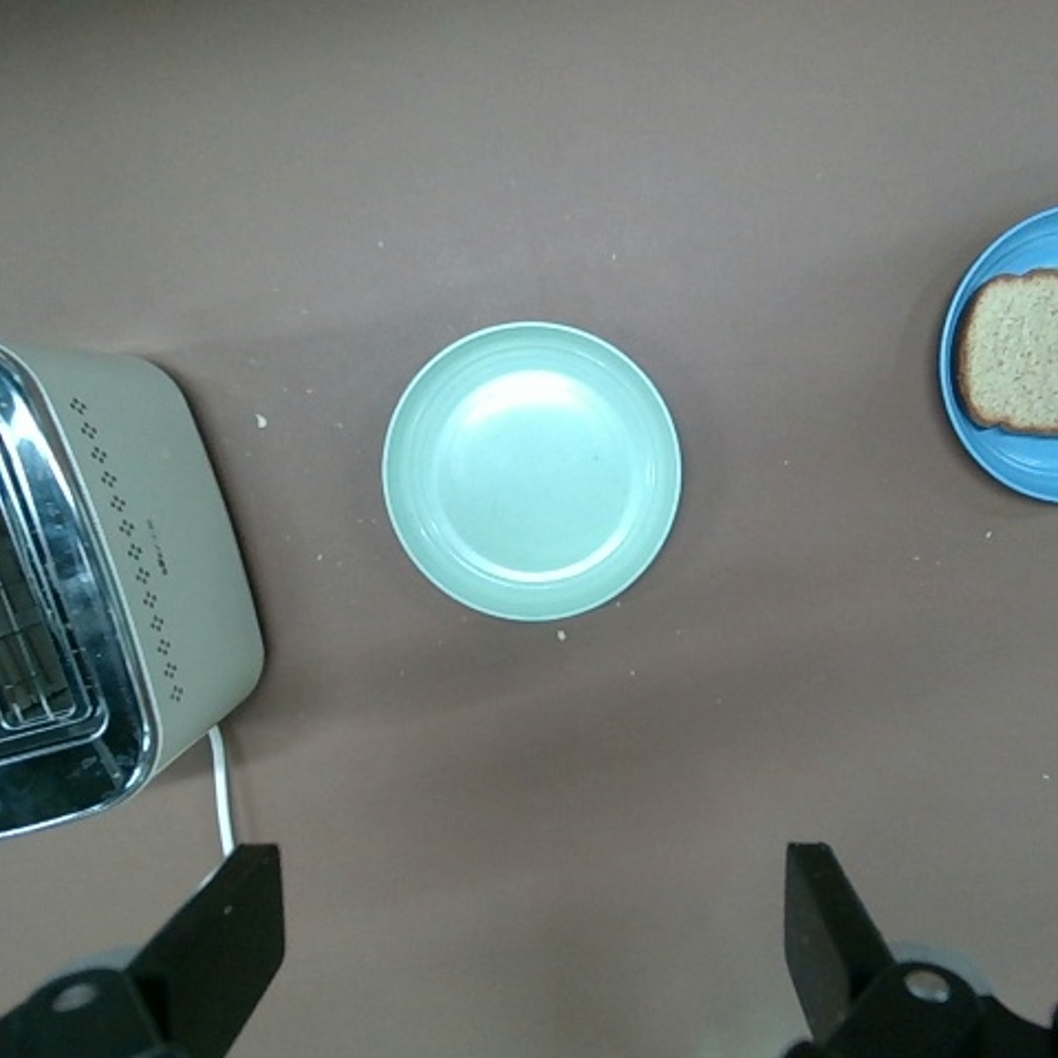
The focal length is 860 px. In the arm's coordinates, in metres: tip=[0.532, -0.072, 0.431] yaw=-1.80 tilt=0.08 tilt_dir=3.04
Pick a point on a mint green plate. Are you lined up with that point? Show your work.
Mint green plate: at (532, 457)
Spot straight below the gripper: (570, 523)
Gap right in the picture ~ -0.024 m
Gap up in the picture ~ 0.046 m
Picture right, in the arm's axes = (cos(yaw), sin(yaw)) = (cos(-1.80), sin(-1.80)) = (-0.227, -0.974)
Picture up, in the arm's axes = (-sin(yaw), cos(yaw)) = (0.974, -0.227)
Move = gap right * picture right + gap up * picture up = -0.024 * (-0.227, -0.974) + 0.046 * (0.974, -0.227) = (0.050, 0.013) m
New position = tip + move = (0.532, -0.072) + (0.050, 0.013) = (0.582, -0.059) m
Distance to move = sqrt(0.050**2 + 0.013**2) = 0.052 m
Lined up (within 0.02 m)? 0.052 >= 0.02, so no
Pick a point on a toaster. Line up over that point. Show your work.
Toaster: at (47, 483)
Spot straight below the gripper: (570, 523)
Gap right in the picture ~ -0.247 m
Gap up in the picture ~ 0.050 m
Picture right, in the arm's axes = (cos(yaw), sin(yaw)) = (cos(-1.80), sin(-1.80)) = (-0.227, -0.974)
Picture up, in the arm's axes = (-sin(yaw), cos(yaw)) = (0.974, -0.227)
Move = gap right * picture right + gap up * picture up = -0.247 * (-0.227, -0.974) + 0.050 * (0.974, -0.227) = (0.105, 0.229) m
New position = tip + move = (0.532, -0.072) + (0.105, 0.229) = (0.637, 0.157) m
Distance to move = sqrt(0.105**2 + 0.229**2) = 0.252 m
Lined up already (within 0.02 m)? 0.252 >= 0.02, so no
